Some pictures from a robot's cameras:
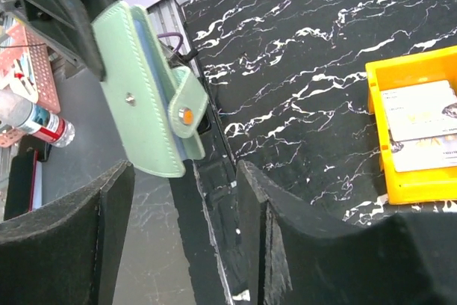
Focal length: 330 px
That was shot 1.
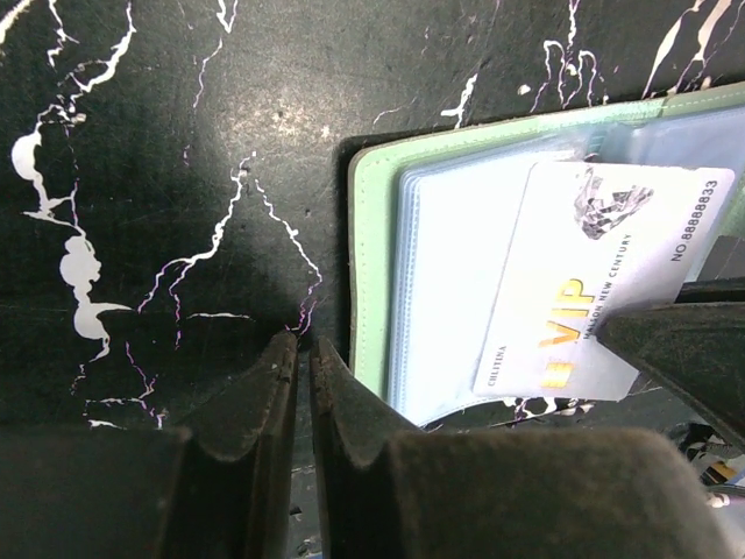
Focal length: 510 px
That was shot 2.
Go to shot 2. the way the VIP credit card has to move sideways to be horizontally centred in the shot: left.
